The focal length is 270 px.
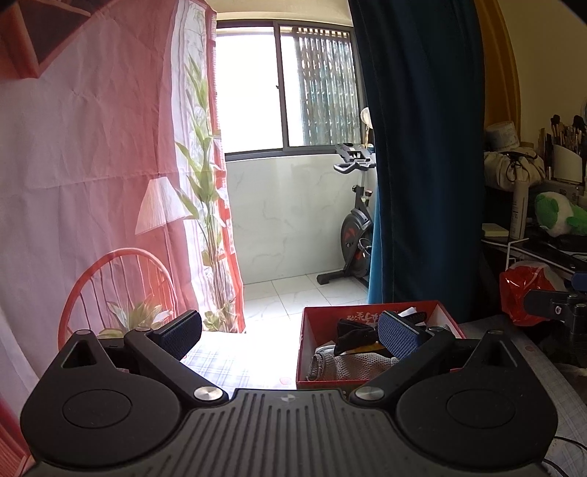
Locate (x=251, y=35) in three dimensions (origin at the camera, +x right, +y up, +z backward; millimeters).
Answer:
(-322, 1832, -1834)

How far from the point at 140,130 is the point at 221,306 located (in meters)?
0.704

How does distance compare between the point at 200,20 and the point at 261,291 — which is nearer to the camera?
the point at 200,20

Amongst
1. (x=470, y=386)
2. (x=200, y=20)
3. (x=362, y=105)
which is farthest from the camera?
(x=362, y=105)

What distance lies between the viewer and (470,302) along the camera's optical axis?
2.056ft

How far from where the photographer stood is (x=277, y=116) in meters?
2.093

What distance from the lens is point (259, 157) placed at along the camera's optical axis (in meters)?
2.109

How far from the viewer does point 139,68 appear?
47.9 cm

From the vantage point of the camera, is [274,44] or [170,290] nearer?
[170,290]

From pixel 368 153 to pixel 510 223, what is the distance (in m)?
1.453

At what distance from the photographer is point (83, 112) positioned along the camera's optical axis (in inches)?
13.54

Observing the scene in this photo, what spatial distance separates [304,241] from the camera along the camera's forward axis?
2.288 m

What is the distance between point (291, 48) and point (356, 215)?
63.28 inches

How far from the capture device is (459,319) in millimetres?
652

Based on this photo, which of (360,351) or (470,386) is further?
(360,351)

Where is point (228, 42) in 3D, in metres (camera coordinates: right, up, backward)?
(-0.512, 1.739, -1.809)

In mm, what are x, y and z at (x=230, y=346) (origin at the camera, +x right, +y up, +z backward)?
(-151, -254, -668)

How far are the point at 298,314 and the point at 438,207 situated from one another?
1329mm

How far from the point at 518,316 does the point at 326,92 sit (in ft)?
7.625

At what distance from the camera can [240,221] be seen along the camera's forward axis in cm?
212.6

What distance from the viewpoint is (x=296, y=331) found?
157.1 cm

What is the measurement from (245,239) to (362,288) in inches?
38.91

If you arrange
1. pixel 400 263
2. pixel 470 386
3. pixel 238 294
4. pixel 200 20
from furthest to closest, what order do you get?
pixel 238 294 > pixel 200 20 > pixel 400 263 > pixel 470 386
